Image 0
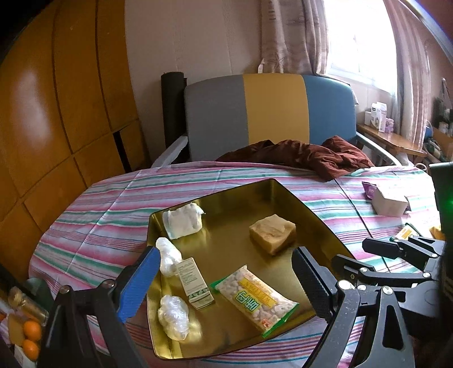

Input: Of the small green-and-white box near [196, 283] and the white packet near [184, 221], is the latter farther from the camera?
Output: yes
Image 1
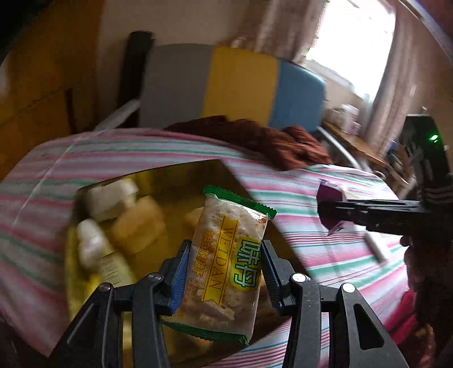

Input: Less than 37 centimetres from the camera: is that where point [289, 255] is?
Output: yes
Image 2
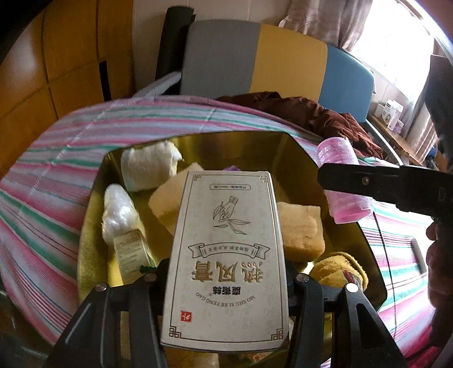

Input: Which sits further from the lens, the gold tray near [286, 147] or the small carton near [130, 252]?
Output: the gold tray
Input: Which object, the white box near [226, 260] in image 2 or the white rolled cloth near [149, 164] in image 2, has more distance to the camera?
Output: the white rolled cloth
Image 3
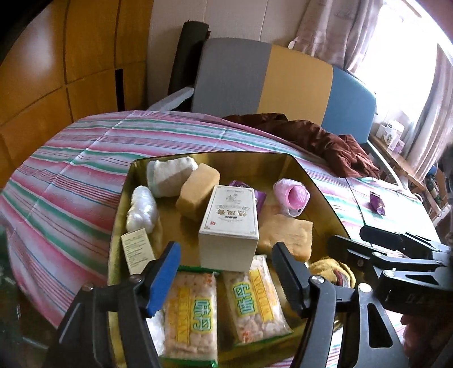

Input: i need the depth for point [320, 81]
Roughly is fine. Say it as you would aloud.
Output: seventy centimetres
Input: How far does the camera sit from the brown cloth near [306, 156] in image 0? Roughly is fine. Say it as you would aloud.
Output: forty-seven centimetres
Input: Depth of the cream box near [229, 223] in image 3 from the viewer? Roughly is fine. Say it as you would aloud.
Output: sixteen centimetres
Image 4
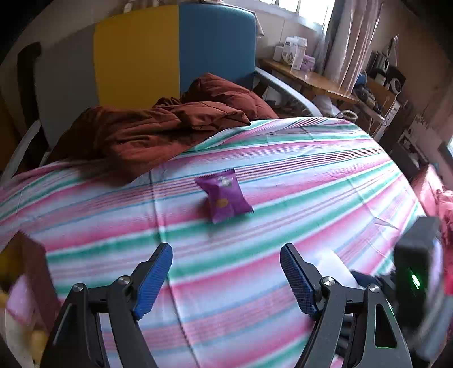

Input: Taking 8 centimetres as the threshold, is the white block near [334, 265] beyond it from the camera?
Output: yes
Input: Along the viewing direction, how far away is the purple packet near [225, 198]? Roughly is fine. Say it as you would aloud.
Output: twenty-one centimetres
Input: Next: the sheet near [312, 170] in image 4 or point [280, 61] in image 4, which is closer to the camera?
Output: the sheet near [312, 170] in image 4
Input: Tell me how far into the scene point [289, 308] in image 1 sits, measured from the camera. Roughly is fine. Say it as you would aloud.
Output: six centimetres
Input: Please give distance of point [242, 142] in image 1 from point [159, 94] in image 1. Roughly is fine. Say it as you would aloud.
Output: sixty-seven centimetres
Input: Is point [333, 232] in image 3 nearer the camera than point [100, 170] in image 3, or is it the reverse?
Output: point [333, 232] in image 3
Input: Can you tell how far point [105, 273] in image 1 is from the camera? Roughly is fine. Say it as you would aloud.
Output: fifteen centimetres
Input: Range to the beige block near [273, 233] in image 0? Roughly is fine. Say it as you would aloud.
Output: twenty-seven centimetres
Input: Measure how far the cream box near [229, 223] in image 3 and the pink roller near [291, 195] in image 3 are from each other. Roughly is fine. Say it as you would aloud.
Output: eleven centimetres
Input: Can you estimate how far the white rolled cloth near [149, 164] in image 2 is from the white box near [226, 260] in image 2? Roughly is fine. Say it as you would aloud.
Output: seventeen centimetres
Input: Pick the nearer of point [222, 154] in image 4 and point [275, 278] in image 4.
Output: point [275, 278] in image 4
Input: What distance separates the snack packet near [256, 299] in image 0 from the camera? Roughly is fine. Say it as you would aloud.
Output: nineteen centimetres
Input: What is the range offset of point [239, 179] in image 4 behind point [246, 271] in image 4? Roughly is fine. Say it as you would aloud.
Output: eight centimetres
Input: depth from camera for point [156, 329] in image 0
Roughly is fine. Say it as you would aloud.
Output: sixteen centimetres
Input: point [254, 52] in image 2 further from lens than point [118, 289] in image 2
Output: yes
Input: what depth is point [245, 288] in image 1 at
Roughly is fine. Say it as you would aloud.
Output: nine centimetres
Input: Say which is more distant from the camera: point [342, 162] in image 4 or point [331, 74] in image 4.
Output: point [331, 74] in image 4
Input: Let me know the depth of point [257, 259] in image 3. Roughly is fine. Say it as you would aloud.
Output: eighteen centimetres
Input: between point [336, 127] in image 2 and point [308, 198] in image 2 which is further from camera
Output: point [336, 127] in image 2
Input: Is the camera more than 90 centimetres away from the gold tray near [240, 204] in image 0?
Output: no
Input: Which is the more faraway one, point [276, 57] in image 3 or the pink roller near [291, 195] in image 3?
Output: point [276, 57] in image 3
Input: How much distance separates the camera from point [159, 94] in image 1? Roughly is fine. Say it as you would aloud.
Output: seventy-nine centimetres
